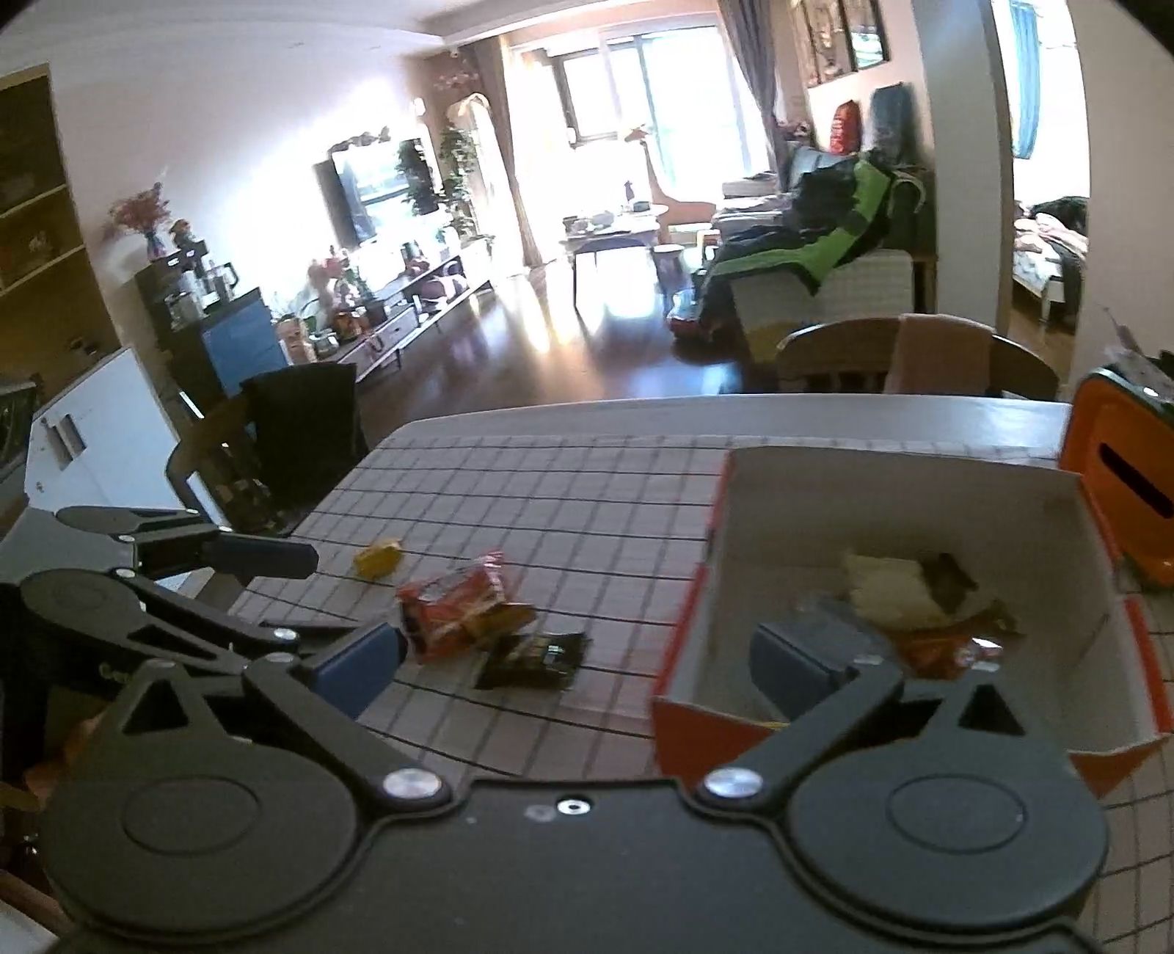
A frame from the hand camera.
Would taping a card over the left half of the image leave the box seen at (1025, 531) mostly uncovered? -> yes
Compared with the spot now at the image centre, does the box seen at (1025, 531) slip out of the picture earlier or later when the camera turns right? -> later
